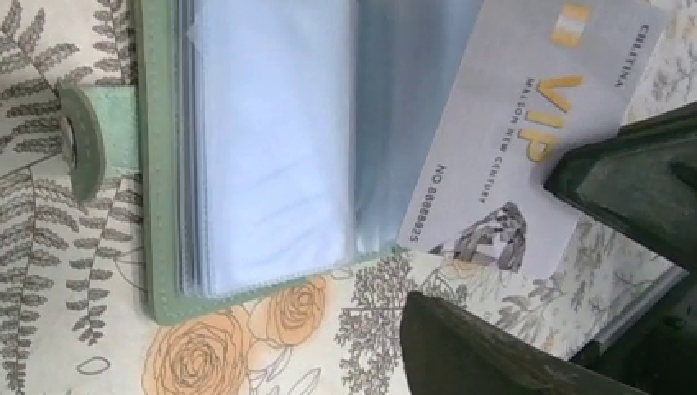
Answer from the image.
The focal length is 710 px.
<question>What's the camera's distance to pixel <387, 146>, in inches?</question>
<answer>9.5</answer>
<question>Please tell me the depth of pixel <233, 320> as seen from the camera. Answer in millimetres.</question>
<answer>207</answer>
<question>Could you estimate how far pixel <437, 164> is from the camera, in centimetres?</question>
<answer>21.7</answer>
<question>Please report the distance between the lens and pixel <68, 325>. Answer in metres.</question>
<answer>0.163</answer>
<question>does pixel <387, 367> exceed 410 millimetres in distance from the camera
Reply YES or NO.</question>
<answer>NO</answer>
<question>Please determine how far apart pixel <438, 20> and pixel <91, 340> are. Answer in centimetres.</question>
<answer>16.5</answer>
